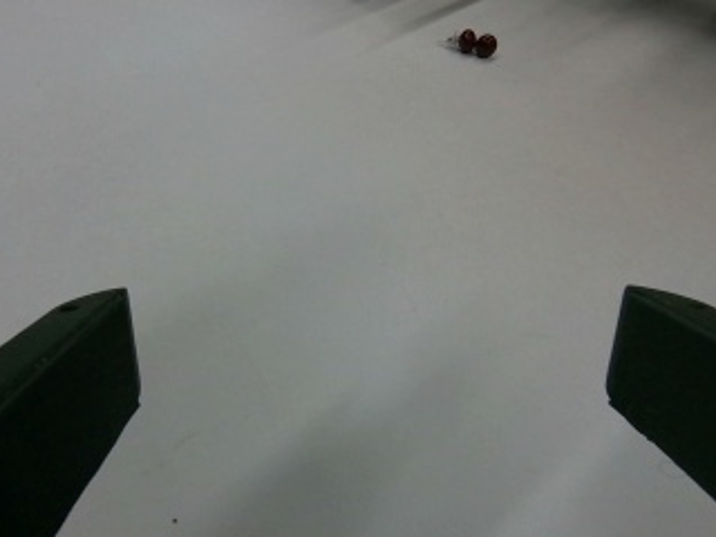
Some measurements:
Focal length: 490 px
Operator: Find the depth of point [95, 403].
Robot: Estimated at 7.2 cm.
Operator: Depth of point [446, 238] from the viewer?
Robot: Point [446, 238] sits about 19.6 cm away.
Operator: I'm wondering how far point [336, 68] is from point [202, 381].
Robot: roughly 18.7 cm
Operator: Distance, point [92, 488] to point [573, 61]?
Robot: 30.6 cm
Operator: Which object, point [573, 61] or point [202, 381], has more distance to the camera?
Robot: Point [573, 61], it's more distant.
